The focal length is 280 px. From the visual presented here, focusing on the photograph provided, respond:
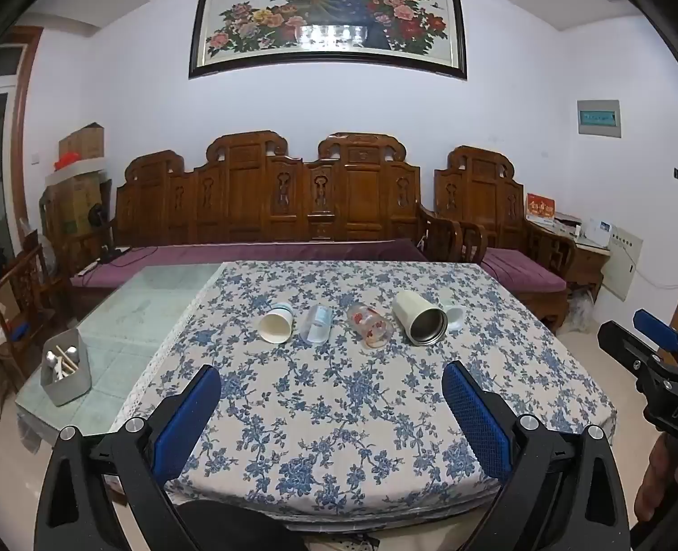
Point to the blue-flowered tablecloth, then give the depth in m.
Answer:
(332, 409), 0.406 m

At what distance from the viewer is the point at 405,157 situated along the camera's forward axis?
5.140 feet

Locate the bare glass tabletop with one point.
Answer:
[143, 310]

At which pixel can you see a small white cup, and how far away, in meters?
(454, 317), 0.610 meters

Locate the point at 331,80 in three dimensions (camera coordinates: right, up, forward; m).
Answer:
(-0.037, 1.191, 1.377)

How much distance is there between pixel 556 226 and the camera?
4.992 feet

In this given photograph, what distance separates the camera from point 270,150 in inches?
59.58

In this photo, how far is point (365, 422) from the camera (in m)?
0.384

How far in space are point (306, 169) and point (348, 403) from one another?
4.647 ft

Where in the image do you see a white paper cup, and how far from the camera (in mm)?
[277,324], 554 mm

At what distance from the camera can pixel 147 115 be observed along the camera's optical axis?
135.1 centimetres

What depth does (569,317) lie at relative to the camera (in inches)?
53.71

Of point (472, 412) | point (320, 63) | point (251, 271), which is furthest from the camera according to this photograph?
point (320, 63)

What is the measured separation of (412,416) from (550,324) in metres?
1.377

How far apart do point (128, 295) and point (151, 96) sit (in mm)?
1575

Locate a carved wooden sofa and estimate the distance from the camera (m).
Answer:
(279, 207), 1.574 m

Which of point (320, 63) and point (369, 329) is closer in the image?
point (369, 329)

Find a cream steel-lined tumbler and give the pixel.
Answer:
(420, 317)

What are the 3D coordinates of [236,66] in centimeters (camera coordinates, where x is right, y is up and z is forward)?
(-63.3, 133.6, 128.7)

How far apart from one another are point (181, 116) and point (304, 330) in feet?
5.649

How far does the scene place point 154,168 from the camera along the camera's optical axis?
1.471 meters

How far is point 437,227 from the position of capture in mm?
1290

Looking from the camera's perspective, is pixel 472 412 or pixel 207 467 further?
pixel 207 467
